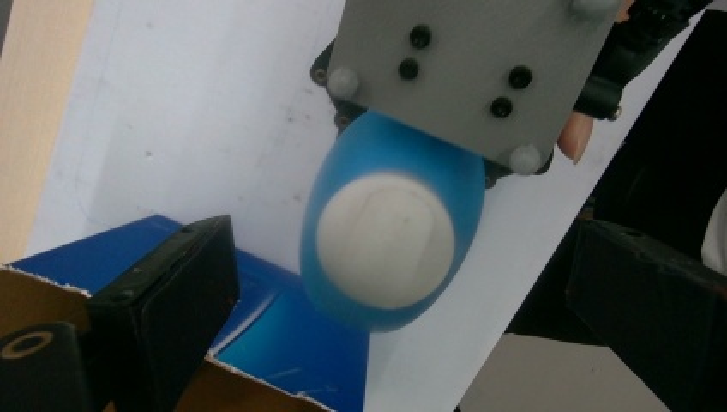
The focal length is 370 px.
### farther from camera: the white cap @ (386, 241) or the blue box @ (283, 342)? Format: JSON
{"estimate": "blue box"}

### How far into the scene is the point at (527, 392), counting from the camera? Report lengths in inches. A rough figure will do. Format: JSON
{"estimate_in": 46}

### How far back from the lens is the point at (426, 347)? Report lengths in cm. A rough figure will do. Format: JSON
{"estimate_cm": 41}

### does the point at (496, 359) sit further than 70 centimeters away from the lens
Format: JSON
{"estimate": true}

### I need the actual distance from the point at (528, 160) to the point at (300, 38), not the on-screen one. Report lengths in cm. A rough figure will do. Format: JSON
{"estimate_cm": 31}

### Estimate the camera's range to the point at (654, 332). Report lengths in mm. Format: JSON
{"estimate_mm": 71}

